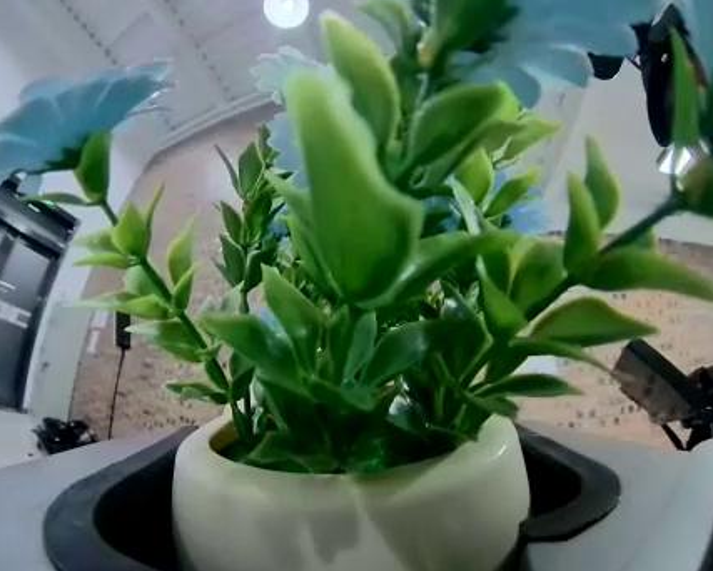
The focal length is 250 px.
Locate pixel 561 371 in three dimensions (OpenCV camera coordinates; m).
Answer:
(1.243, 0.497, 1.237)

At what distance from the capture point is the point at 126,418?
5.800 feet

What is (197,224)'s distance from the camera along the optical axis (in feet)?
8.563

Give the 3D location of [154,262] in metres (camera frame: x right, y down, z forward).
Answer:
(-2.441, -0.310, 2.566)

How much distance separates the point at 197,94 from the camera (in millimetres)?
3769

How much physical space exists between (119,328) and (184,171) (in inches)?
108.48

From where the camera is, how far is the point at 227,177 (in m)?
2.860

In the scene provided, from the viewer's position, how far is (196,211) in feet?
9.001

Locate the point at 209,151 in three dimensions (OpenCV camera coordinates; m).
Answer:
(-2.277, -2.152, 3.402)

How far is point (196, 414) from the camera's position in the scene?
163.8 centimetres

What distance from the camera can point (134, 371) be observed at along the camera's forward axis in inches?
77.60

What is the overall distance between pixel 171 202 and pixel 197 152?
111.3 centimetres

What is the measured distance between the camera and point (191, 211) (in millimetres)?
2780

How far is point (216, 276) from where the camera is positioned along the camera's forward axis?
2.178m
